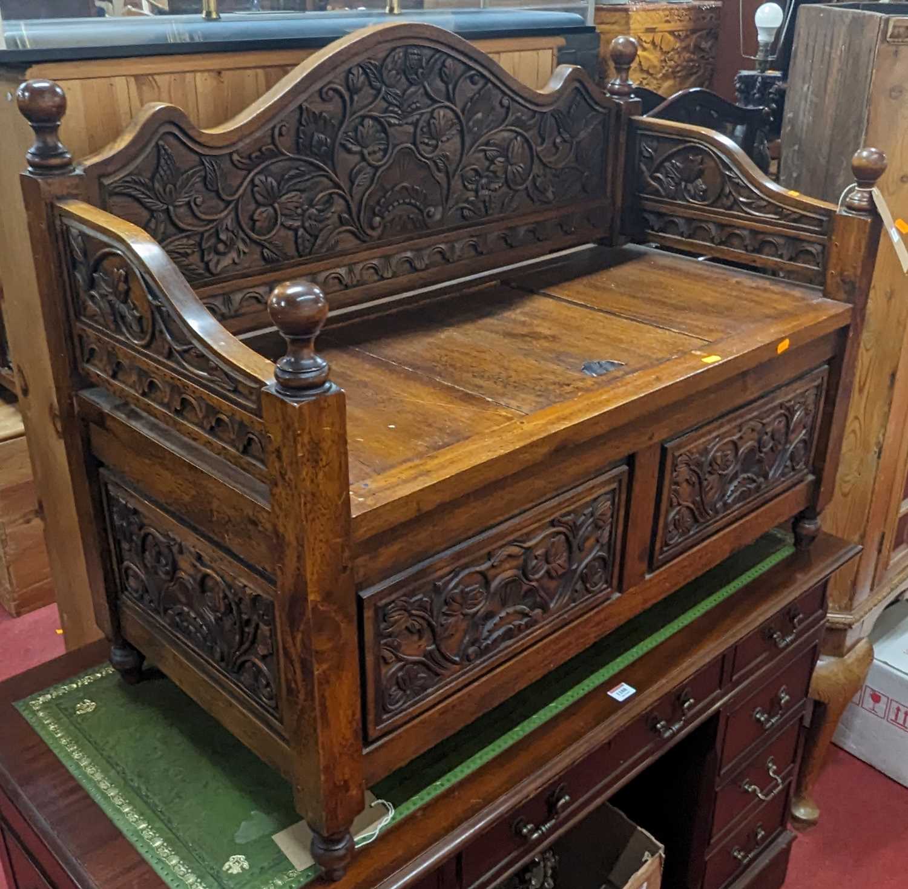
To grasp the wooden stile post located at x=316, y=581, the gripper must open about 8 centimeters.
Measured end to end, the carved arm rest located at x=157, y=336 is approximately 39 centimeters.
Measured end to end, the wooden stile post located at x=316, y=581 is approximately 66 centimeters.
Checking the wooden seat lid against the wooden stile post located at x=316, y=581, the one with less depth is the wooden stile post.
